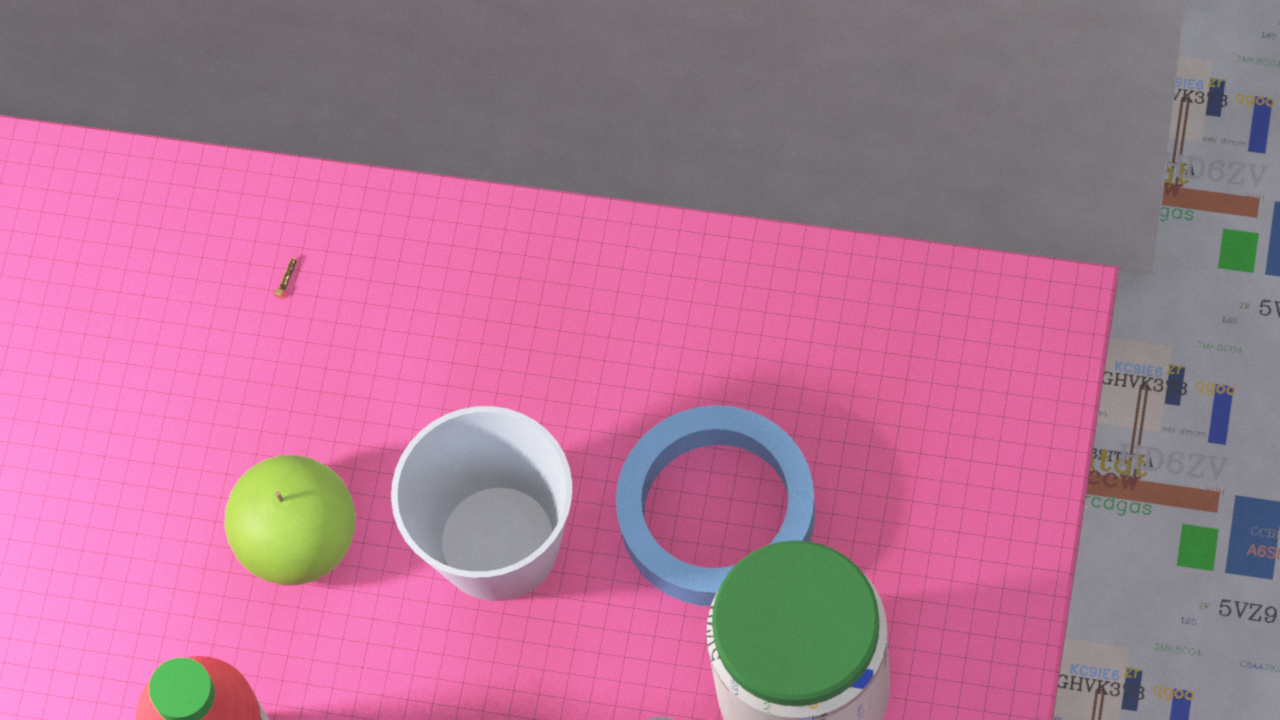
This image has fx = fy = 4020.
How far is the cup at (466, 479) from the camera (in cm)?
205.4
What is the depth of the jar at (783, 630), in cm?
193.1
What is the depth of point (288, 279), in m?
2.15
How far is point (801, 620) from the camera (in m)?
1.94
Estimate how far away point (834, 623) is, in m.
1.94
